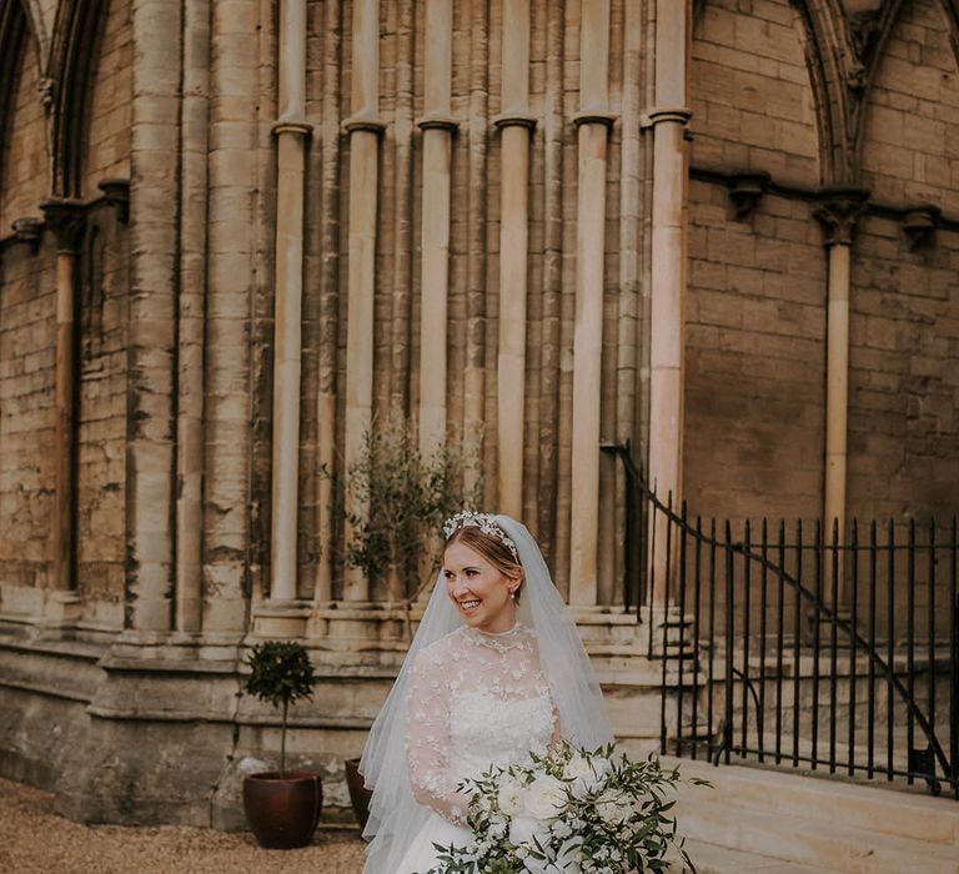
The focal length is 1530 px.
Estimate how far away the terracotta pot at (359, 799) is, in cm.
818.0
